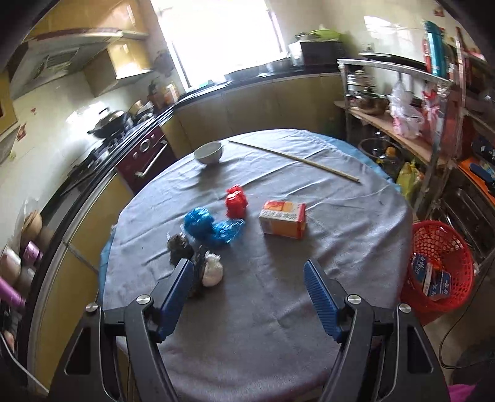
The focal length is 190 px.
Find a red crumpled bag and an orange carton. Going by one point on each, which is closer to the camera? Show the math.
Red crumpled bag: at (235, 201), depth ≈ 41.4 cm
Orange carton: at (283, 218), depth ≈ 34.3 cm
Compare the depths: 34.3 < 41.4
Closer: orange carton
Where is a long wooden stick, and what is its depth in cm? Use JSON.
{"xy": [293, 158], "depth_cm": 55.9}
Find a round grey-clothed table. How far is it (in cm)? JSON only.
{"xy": [278, 309], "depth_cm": 27.3}
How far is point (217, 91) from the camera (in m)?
1.328
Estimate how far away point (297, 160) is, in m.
0.550
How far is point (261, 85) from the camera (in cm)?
129.8
